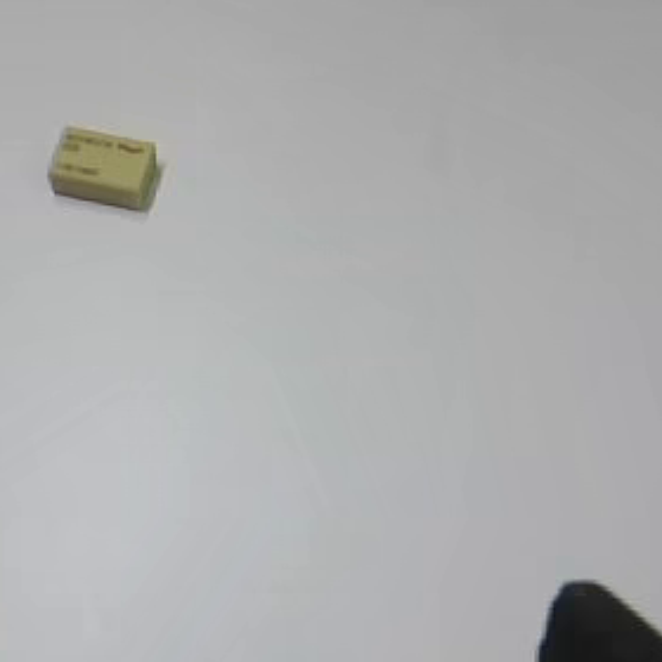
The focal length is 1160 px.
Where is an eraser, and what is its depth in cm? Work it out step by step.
Pixel: (95, 166)
Edge pixels: (54, 158), (156, 178)
Span in pixels = √((156 - 54)² + (178 - 158)²) = 104 px
Real span ≈ 3.4 cm
Depth = focal length × real span / span in pixels = 1160 × 3.4 / 104 = 37.9 cm
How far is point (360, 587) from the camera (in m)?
0.330
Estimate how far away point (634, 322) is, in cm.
36.8
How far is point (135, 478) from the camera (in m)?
0.345
